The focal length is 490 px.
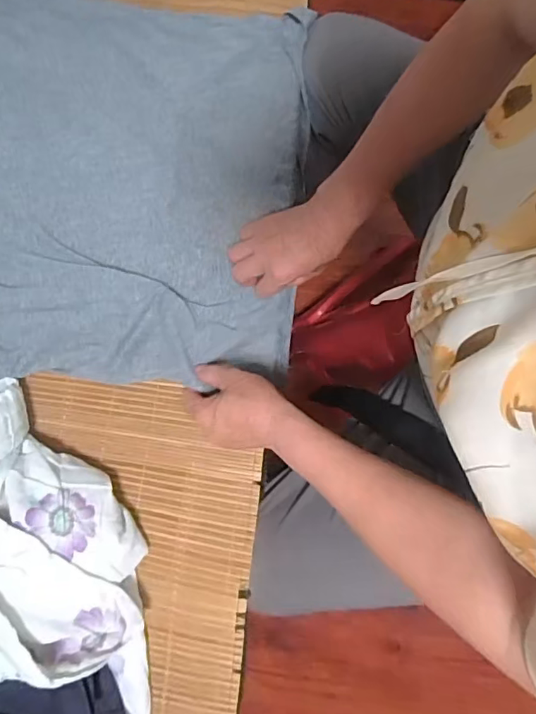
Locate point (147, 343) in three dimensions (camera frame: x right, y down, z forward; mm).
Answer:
(-133, -18, 525)

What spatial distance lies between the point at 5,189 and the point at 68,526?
37.6 cm

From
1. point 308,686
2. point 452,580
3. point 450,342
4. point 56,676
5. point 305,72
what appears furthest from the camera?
point 308,686

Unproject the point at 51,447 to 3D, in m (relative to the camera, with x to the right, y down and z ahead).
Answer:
(-0.238, 0.094, 0.533)

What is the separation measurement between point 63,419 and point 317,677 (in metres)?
0.715

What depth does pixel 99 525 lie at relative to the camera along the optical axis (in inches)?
18.78

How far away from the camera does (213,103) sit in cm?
54.8

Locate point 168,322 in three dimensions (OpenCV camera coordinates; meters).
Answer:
(-0.110, -0.041, 0.525)

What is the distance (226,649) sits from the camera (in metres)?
0.523

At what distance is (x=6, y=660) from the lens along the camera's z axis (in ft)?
1.466

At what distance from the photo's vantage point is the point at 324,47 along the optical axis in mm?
549

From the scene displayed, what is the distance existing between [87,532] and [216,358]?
0.205m

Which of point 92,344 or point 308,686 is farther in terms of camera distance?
point 308,686

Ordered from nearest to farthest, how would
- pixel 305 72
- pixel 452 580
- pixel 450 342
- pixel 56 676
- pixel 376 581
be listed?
pixel 450 342 → pixel 452 580 → pixel 56 676 → pixel 376 581 → pixel 305 72

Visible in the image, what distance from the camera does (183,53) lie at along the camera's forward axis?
0.541 m

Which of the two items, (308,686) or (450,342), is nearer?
(450,342)

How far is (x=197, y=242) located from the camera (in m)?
0.551

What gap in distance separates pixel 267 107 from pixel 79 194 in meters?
0.251

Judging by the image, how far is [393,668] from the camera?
1.009 metres

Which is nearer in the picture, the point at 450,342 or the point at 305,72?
the point at 450,342

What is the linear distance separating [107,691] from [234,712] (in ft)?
0.401

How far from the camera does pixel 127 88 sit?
53.6 centimetres
